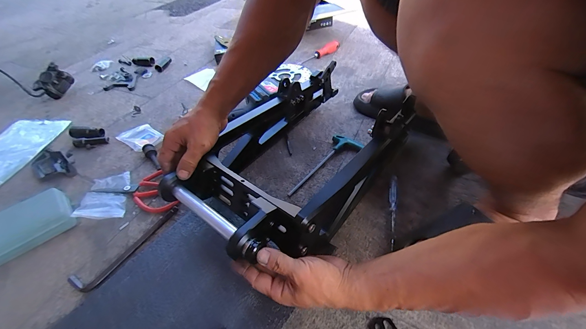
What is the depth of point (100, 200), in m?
0.505
